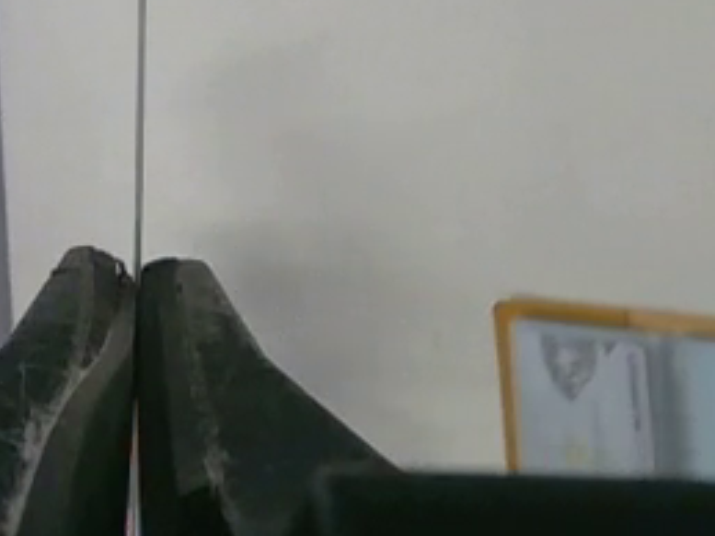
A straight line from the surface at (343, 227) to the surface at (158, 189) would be seventeen centimetres long.
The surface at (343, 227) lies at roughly fifty-four centimetres from the camera.
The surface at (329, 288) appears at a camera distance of fifty-six centimetres.
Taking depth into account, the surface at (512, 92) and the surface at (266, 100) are sixteen centimetres apart.
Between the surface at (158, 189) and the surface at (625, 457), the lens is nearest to the surface at (625, 457).
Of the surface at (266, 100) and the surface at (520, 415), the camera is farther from the surface at (266, 100).
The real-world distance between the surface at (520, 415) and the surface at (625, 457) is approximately five centimetres.
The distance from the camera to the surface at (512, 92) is forty-five centimetres.
